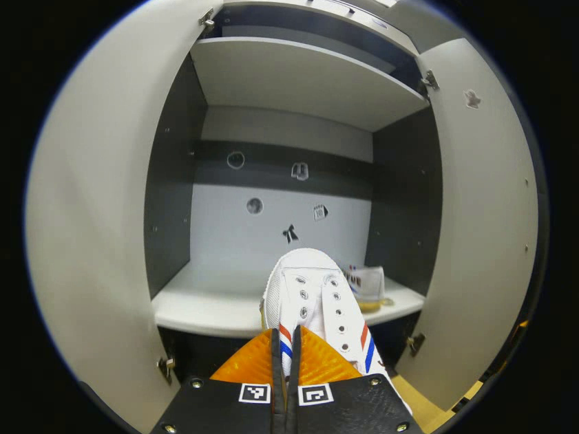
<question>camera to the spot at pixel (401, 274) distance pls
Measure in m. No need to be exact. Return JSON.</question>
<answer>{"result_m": 0.42}</answer>
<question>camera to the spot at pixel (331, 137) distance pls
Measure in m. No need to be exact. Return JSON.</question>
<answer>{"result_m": 0.56}</answer>
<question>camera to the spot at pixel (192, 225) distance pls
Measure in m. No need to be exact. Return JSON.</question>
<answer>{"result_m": 0.49}</answer>
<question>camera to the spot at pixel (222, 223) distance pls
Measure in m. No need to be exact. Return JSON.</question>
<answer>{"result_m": 0.51}</answer>
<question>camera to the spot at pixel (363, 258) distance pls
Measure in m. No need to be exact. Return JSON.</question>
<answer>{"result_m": 0.60}</answer>
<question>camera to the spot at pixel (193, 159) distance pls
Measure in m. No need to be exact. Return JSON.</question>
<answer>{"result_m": 0.45}</answer>
